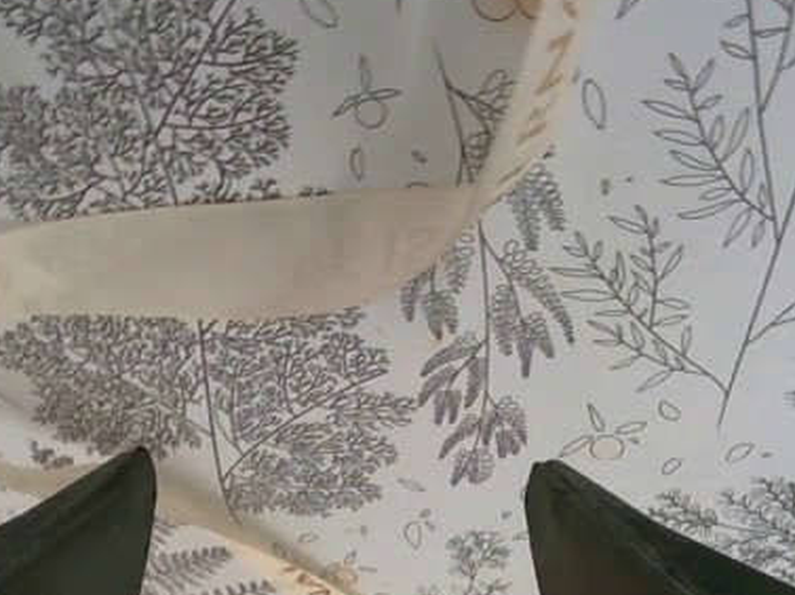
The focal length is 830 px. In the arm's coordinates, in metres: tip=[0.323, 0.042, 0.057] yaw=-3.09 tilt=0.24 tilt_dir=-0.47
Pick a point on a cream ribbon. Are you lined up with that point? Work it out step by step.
Cream ribbon: pixel (332, 252)
Where the gripper would land: (386, 315)
Gap right in the image ≈ -0.012 m
Gap up in the image ≈ 0.016 m
Image right, in the arm's axes = (cos(yaw), sin(yaw)) = (cos(-3.09), sin(-3.09)) = (-0.999, -0.052)
Image up, in the arm's axes = (-sin(yaw), cos(yaw)) = (0.052, -0.999)
Move = gap right × image right + gap up × image up = -0.012 × (-0.999, -0.052) + 0.016 × (0.052, -0.999) = (0.013, -0.015) m
Target = tip + move = (0.323, 0.042) + (0.013, -0.015) = (0.336, 0.027) m
Distance to move = √(0.013² + (-0.015)²) = 0.01985 m
Lined up (within 0.02 m)? 0.01985 < 0.02, so yes
